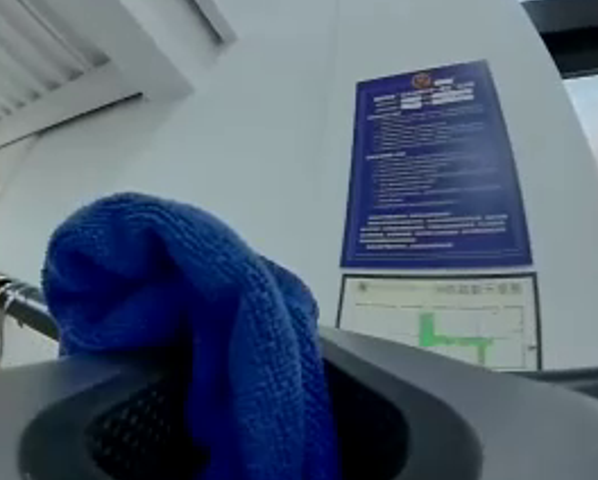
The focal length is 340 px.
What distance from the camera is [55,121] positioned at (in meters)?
1.46

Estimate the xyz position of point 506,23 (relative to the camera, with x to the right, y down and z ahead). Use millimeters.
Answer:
(505, -477, 641)

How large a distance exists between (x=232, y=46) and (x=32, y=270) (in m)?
1.09

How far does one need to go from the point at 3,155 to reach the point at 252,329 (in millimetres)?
2671

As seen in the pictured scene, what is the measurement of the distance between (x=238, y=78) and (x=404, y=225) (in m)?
0.73

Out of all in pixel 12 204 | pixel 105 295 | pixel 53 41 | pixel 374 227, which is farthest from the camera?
pixel 12 204

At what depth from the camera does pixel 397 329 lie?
512mm

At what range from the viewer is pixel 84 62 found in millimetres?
1312

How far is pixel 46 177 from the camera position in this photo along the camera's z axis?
1288 millimetres

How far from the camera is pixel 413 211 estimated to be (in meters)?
0.57

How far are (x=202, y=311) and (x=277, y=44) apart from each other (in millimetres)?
1112

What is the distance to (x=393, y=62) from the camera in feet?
2.41

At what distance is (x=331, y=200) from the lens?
65.0cm

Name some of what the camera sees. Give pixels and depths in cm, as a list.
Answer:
- blue cloth [209,426]: 8.1 cm

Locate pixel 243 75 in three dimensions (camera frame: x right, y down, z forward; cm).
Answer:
(-17.2, -51.3, 97.9)

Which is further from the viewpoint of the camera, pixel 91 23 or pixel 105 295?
pixel 91 23

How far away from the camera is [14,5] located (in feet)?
3.23

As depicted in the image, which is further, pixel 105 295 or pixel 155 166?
pixel 155 166
